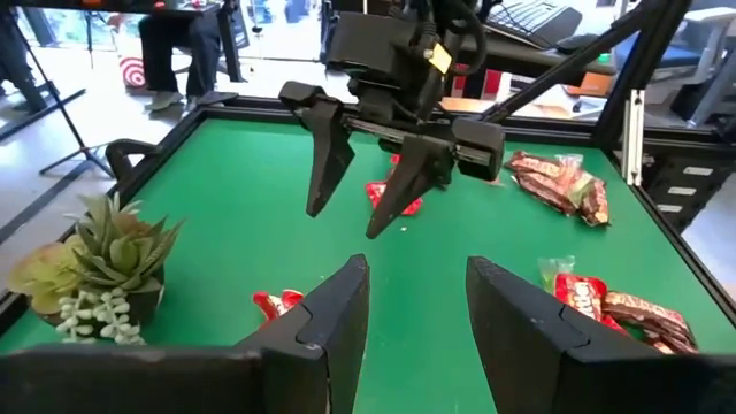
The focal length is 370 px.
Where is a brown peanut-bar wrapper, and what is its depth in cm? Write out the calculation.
Location: (537, 184)
Endpoints: (519, 172), (575, 208)
Apparent span = sqrt((575 - 519)^2 + (208 - 172)^2) = 67 px
True span: about 9.4 cm
Distance = focal length * true span / apparent span = 370 * 9.4 / 67 = 51.9 cm
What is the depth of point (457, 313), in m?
0.38
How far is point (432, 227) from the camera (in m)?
0.48
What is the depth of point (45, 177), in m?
1.89
